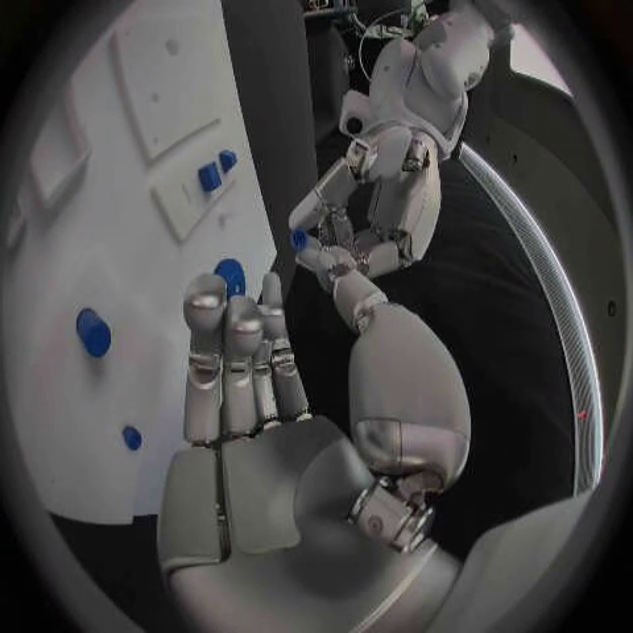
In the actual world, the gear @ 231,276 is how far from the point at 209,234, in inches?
Roughly 2.0 in.
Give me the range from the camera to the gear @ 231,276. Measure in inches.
The camera is 8.2 in from the gear @ 231,276.
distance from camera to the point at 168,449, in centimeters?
Maybe 13.7 cm.
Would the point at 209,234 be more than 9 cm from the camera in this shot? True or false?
True.
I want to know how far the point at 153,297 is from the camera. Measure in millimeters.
About 125 mm from the camera.
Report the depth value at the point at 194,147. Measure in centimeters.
Roughly 12.6 cm.
